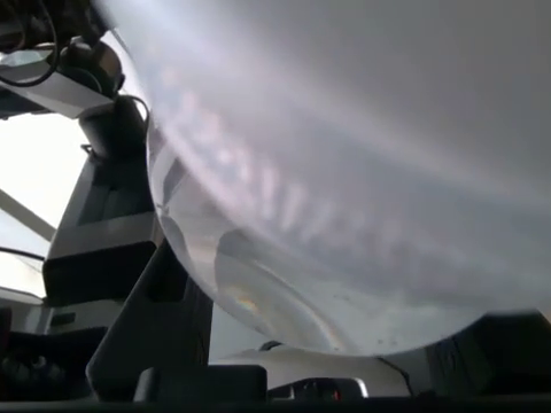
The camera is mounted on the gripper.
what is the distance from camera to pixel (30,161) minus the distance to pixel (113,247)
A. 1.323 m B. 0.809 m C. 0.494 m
A.
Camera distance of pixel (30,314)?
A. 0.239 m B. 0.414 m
B.
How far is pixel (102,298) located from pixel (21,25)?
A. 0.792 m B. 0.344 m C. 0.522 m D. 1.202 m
B.
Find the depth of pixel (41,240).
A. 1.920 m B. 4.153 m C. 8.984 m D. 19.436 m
A.
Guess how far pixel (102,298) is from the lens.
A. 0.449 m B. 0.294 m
A.
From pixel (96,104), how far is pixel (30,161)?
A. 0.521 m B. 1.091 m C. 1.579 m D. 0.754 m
C.
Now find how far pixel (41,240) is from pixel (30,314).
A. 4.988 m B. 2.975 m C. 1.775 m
C.
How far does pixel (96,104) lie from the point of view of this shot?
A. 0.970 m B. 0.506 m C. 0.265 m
B.
